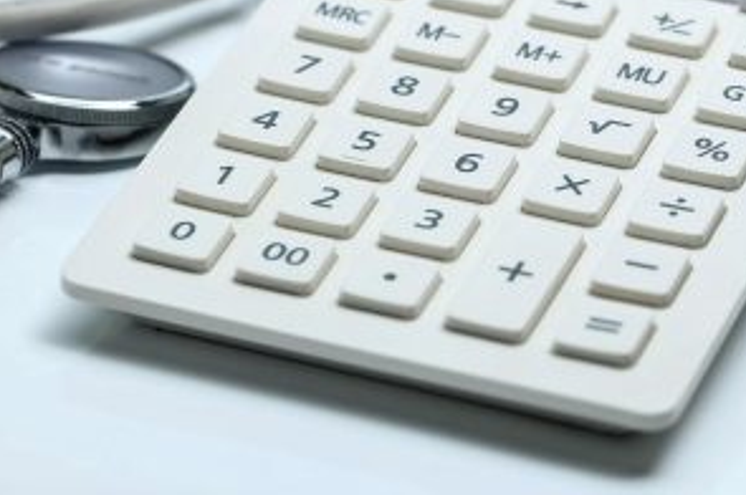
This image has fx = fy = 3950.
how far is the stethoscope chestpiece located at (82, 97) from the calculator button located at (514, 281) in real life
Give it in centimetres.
11.1 centimeters
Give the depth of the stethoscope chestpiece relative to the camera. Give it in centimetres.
78.9 centimeters
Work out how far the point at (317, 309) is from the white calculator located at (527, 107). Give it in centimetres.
6.7 centimeters
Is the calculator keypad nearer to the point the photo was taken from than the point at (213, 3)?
yes
